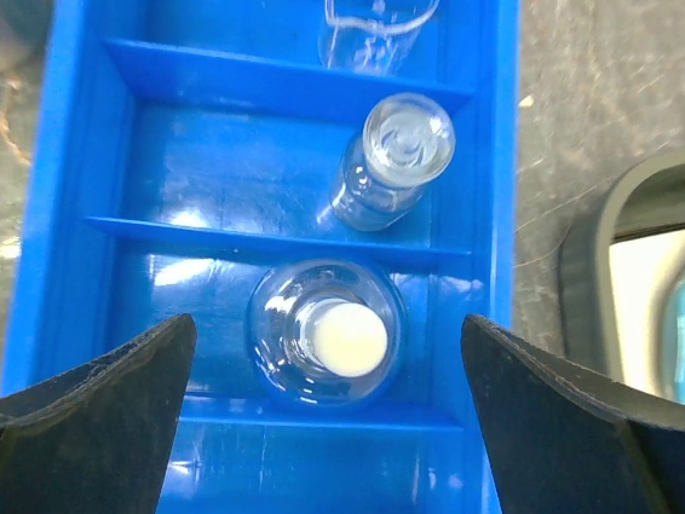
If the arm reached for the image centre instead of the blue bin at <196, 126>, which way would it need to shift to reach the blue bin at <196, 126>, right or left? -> left
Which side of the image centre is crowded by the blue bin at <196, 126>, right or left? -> left
